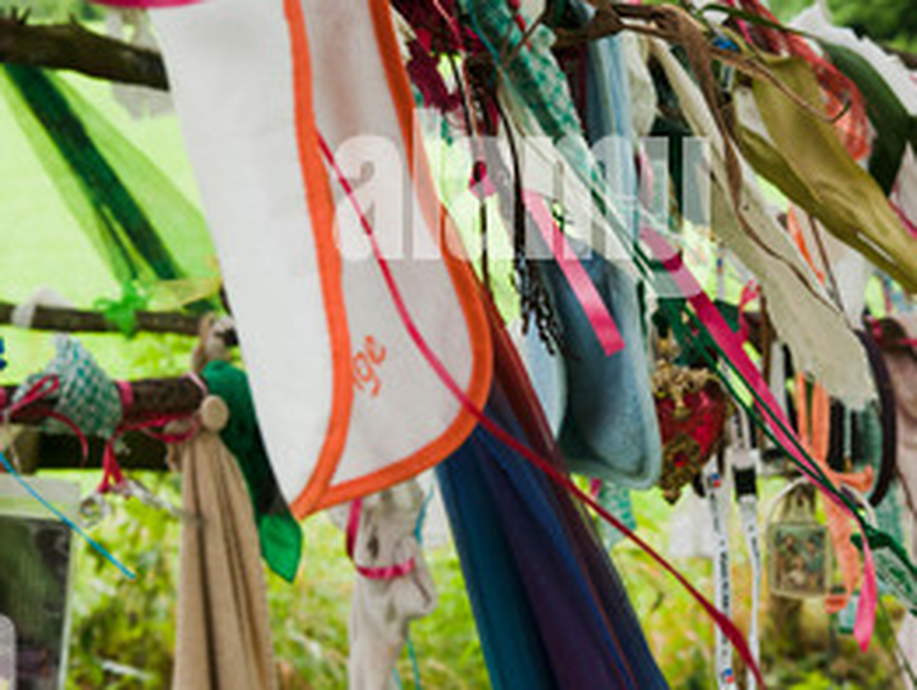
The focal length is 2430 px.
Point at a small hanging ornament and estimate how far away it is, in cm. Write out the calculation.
Pixel: (687, 422)
Opposite edges: (670, 345), (673, 502)
Size in the image = √((673 - 670)² + (502 - 345)²) = 157 px
True size ≈ 10.1 cm
Distance = focal length × true size / size in the image = 2430 × 10.1 / 157 = 156.3 cm
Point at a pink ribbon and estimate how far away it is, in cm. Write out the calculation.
Pixel: (509, 439)
Opposite edges: (320, 138), (761, 677)
Size in the image = √((761 - 320)² + (677 - 138)²) = 696 px
True size ≈ 31.9 cm
Distance = focal length × true size / size in the image = 2430 × 31.9 / 696 = 111.4 cm
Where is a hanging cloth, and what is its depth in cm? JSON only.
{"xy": [292, 197], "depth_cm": 105.6}
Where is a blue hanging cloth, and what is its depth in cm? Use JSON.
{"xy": [544, 583], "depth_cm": 115.2}
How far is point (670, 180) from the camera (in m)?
1.352
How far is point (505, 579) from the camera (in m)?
1.162
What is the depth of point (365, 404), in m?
1.061
